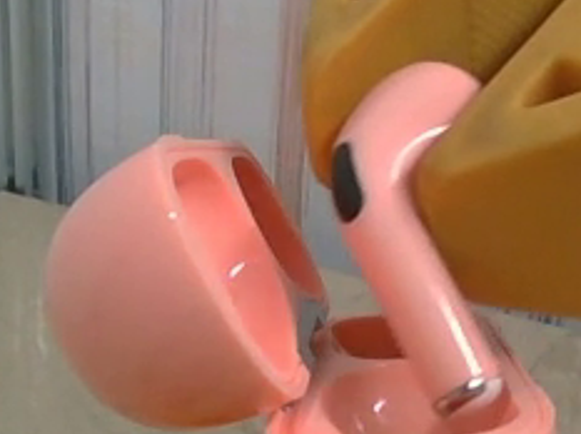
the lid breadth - 23 mm
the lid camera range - 71 mm
